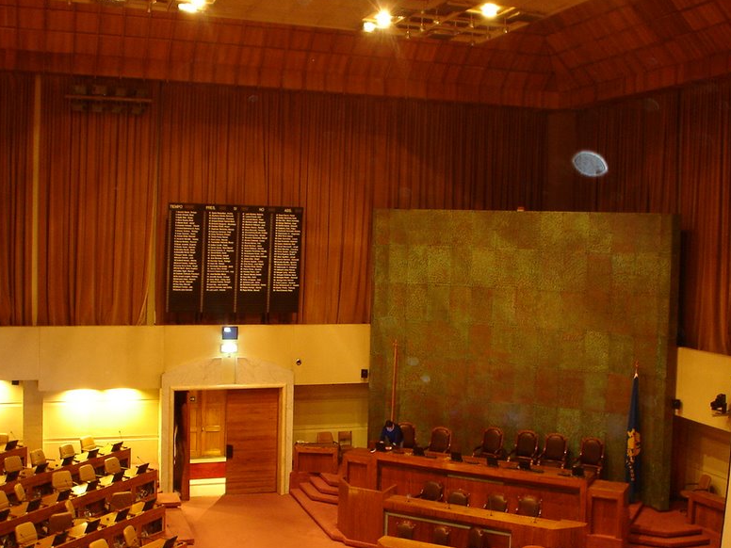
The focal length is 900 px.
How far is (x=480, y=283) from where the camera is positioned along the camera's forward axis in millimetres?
13891

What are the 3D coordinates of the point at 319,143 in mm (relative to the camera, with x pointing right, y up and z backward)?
(-757, 2160, -14850)

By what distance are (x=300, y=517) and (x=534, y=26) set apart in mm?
8415

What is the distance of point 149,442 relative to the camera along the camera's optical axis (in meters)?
14.5

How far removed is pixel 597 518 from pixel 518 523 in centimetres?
123

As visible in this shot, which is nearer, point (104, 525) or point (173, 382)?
point (104, 525)

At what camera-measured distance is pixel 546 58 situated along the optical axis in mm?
15163

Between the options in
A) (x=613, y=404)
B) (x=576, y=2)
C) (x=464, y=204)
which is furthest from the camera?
(x=464, y=204)

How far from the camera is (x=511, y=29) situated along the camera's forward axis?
11107 mm

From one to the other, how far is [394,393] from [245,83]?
544cm

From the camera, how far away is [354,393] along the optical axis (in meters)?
15.4

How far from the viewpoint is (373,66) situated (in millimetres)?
14697

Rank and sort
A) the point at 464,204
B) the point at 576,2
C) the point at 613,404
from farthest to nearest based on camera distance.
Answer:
the point at 464,204
the point at 613,404
the point at 576,2

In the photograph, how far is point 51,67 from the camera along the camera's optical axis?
13.3 m

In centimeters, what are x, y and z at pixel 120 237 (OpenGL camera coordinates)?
(-380, 56, -1388)

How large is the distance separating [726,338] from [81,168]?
9693 millimetres

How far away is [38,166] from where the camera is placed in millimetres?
13461

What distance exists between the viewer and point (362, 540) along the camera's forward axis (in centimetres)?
1223

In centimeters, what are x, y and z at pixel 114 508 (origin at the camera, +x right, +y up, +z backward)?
(-318, -298, -1148)

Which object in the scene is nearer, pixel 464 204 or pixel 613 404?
pixel 613 404

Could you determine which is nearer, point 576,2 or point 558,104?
point 576,2

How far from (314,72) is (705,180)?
20.4 feet

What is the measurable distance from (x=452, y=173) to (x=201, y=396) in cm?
567
